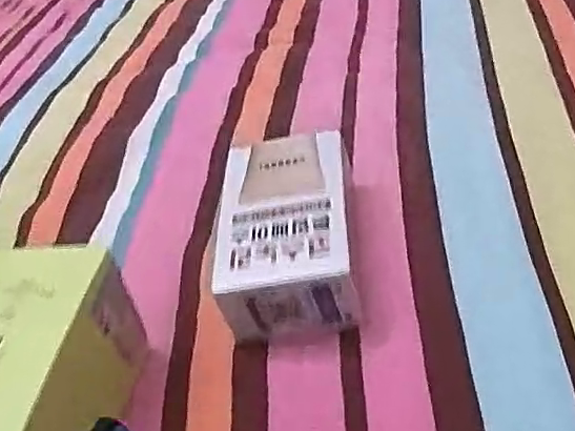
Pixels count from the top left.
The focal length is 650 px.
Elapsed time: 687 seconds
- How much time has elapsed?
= 687 seconds have elapsed.
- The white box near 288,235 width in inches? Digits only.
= 1.9
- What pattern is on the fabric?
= The fabric has wavy-edged stripes in several colors, including pink, dark brown, orange and light blue.
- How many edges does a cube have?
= Twelve edges
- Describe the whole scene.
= A small white box with a beige panel and dark printing lies near the middle of a striped fabric surface. Part of a yellow-green box is visible at the lower left, and a small dark object peeks in at the bottom edge. The image is somewhat blurry.
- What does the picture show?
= A small white and beige box and part of a yellow-green box sit on a colorful striped cloth.
